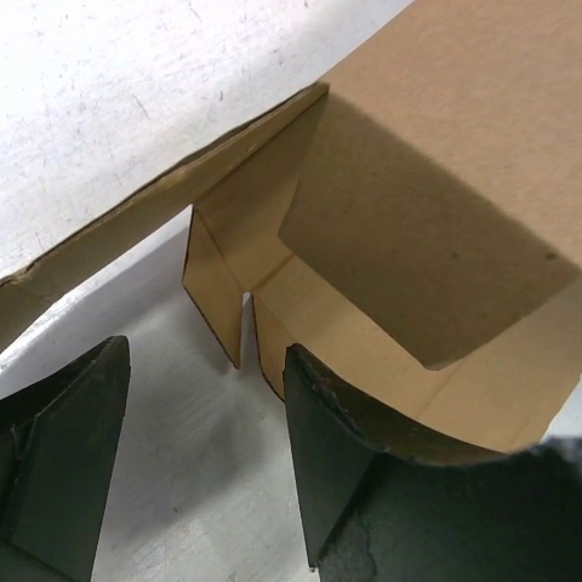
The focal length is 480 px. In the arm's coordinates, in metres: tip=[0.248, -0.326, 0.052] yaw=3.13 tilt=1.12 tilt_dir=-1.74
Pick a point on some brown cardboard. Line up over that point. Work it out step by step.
Brown cardboard: pixel (450, 205)
Where the gripper would land: (179, 359)
Error right in the image: about 0.015 m
Error up in the image: about 0.015 m
Image right, in the arm's axes = (cos(yaw), sin(yaw)) = (cos(3.13), sin(3.13)) = (-1.000, 0.012)
Image up, in the arm's axes = (-sin(yaw), cos(yaw)) = (-0.012, -1.000)
Move = error right * image right + error up * image up = 0.015 * (-1.000, 0.012) + 0.015 * (-0.012, -1.000) = (-0.015, -0.015) m
Goal = tip + move = (0.248, -0.326) + (-0.015, -0.015) = (0.233, -0.341) m
Distance to move = sqrt((-0.015)^2 + (-0.015)^2) = 0.021 m
Already lined up (within 0.02 m)? 0.021 >= 0.02, so no
